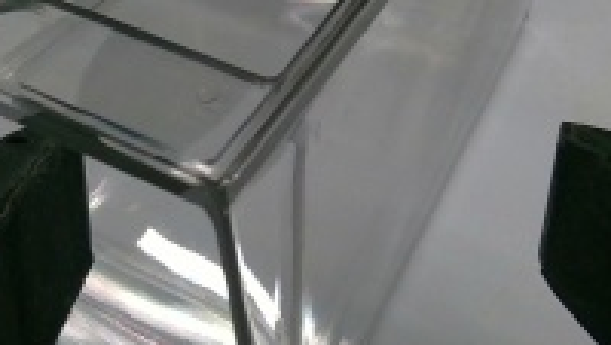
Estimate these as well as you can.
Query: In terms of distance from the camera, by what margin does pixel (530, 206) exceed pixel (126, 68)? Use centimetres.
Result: 12.9 centimeters.
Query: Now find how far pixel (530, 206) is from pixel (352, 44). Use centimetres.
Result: 13.8 centimeters.
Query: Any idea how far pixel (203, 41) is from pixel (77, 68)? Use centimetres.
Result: 17.8 centimeters.
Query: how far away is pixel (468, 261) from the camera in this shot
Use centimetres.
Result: 18.2 centimeters.
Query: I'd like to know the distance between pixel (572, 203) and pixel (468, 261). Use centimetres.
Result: 9.0 centimeters.
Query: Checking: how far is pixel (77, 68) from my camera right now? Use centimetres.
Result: 6.6 centimeters.
